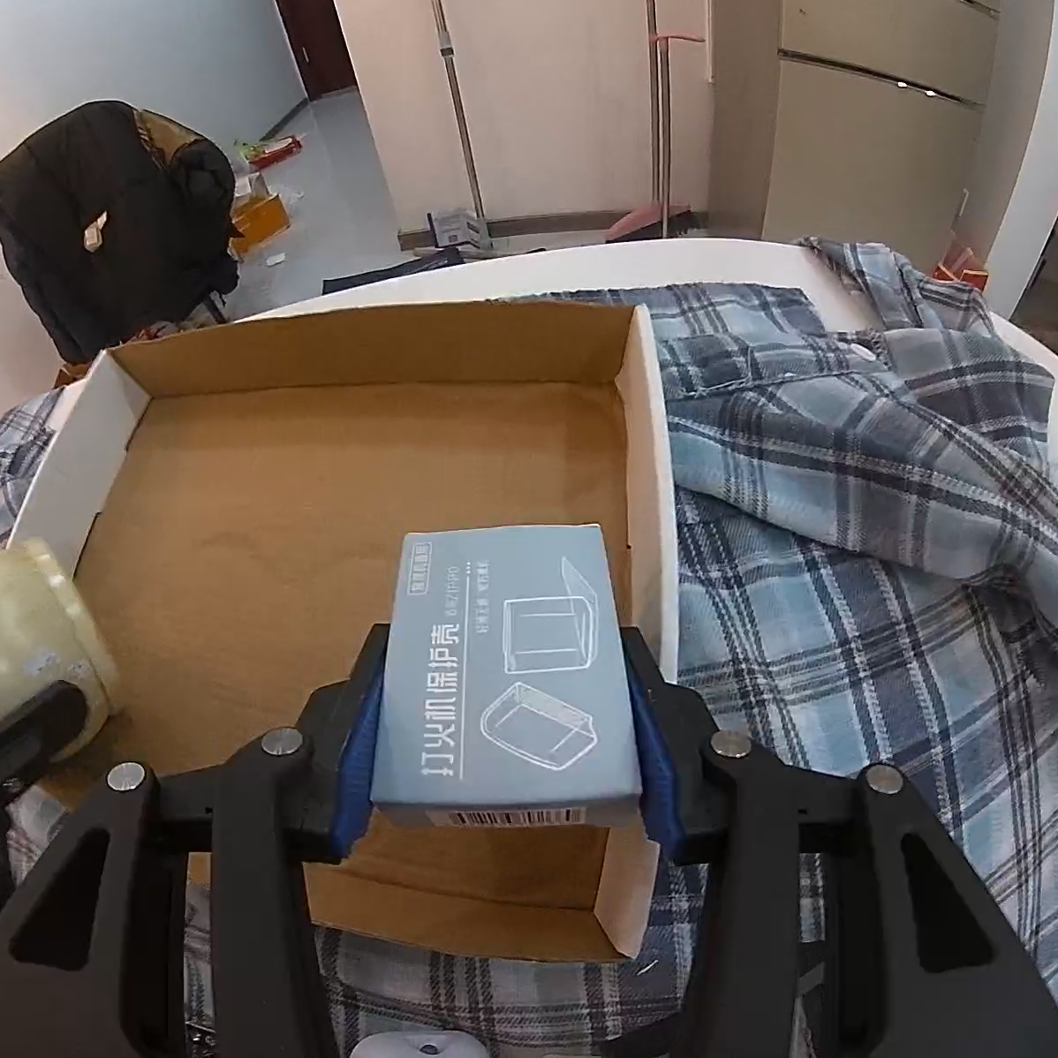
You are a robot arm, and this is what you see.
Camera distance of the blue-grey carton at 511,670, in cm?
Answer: 9.5 centimetres
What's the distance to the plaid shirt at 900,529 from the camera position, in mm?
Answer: 141 millimetres
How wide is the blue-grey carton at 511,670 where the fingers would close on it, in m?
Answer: 0.045 metres
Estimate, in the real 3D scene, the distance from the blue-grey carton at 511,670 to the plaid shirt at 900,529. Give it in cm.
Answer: 13.7 centimetres
